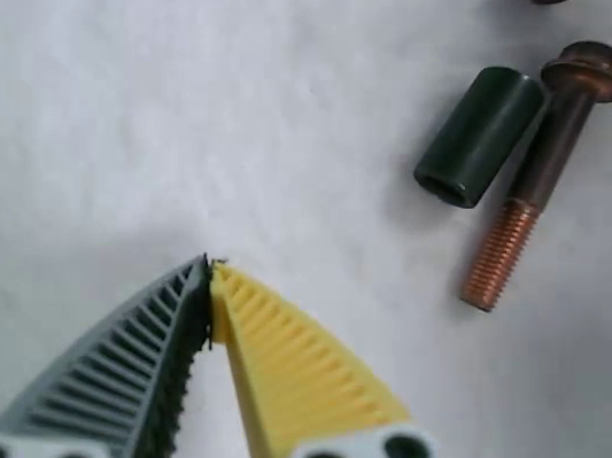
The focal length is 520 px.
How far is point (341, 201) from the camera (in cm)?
14.1
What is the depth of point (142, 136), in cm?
14.6
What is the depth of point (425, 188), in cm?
14.0
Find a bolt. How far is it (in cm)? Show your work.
Pixel: (578, 78)
Edges: (498, 300), (592, 42)
Apparent span = sqrt((592 - 498)^2 + (300 - 42)^2) = 275 px
Physical span: about 7.1 cm
Depth = focal length * physical span / apparent span = 520 * 7.1 / 275 = 13.4 cm
